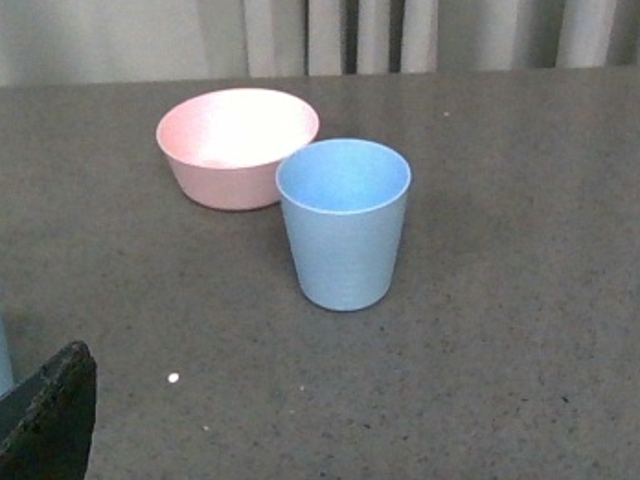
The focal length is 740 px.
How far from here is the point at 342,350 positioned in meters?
0.414

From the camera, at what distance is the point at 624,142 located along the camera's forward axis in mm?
591

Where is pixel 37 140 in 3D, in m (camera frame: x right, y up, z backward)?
(-0.241, 0.085, -0.624)

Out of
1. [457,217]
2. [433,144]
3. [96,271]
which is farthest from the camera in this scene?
[433,144]

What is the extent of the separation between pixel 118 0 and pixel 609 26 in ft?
1.529

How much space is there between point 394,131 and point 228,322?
25.7 cm

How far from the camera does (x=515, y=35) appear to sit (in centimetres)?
69.4

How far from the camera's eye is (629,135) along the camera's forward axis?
1.977 feet

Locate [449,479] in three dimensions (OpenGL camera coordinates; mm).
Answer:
(60, -111, -346)

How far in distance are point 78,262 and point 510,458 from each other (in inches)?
11.74

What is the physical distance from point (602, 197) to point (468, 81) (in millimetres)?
216

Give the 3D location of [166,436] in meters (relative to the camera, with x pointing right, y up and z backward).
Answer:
(-0.076, -0.097, -0.371)

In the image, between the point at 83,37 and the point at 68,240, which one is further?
the point at 83,37

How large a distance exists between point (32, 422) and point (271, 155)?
504mm

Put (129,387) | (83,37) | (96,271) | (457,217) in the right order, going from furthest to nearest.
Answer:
1. (83,37)
2. (457,217)
3. (96,271)
4. (129,387)

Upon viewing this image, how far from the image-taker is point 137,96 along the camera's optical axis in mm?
687

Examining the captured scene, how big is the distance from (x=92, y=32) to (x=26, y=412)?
0.679 meters

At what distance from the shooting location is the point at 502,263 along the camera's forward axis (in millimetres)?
471

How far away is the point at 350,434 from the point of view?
1.208 ft

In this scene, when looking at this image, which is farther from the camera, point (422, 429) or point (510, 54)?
point (510, 54)

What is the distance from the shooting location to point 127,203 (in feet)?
1.776

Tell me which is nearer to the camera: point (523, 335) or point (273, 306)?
point (523, 335)

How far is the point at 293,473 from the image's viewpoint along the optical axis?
0.352 meters
